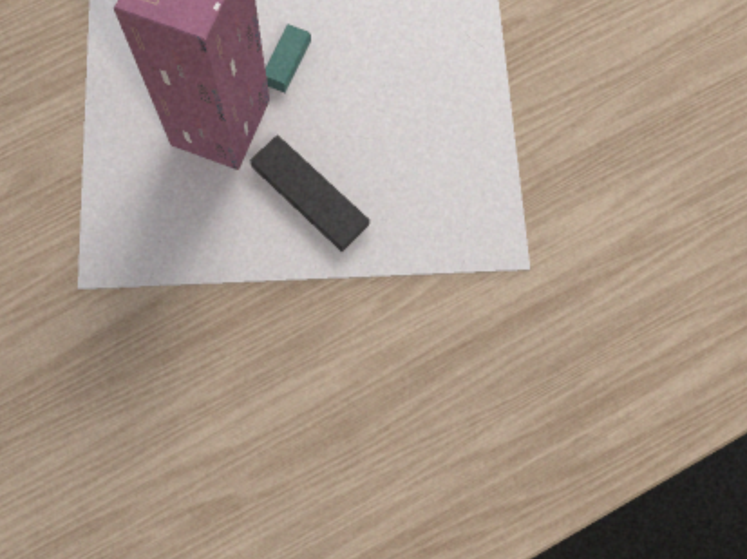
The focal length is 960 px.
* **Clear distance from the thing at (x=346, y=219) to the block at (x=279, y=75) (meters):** 0.033 metres
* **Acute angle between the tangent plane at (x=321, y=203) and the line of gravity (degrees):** 90°
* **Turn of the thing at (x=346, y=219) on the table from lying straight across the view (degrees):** 44°
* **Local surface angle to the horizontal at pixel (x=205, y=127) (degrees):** 90°
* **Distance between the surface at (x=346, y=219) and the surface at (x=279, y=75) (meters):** 0.104 metres
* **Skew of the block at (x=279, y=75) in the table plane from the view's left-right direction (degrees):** 67°
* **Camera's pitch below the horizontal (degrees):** 76°
